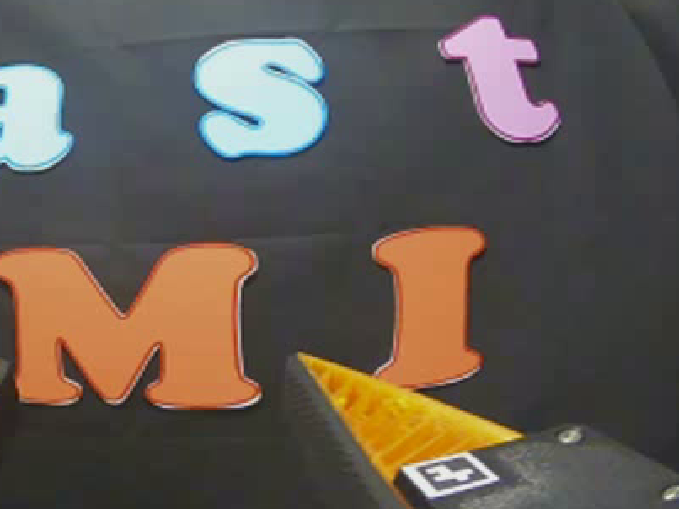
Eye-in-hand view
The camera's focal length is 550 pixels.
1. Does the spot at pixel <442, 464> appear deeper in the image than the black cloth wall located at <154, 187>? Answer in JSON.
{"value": false}
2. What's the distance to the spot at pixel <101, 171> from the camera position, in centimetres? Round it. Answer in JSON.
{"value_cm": 75}
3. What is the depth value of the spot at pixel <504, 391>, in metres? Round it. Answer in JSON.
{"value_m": 0.82}
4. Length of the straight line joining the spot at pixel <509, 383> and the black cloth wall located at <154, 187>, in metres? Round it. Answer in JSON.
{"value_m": 0.64}
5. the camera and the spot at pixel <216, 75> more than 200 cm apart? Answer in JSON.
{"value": false}
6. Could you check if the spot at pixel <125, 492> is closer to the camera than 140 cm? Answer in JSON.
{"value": true}
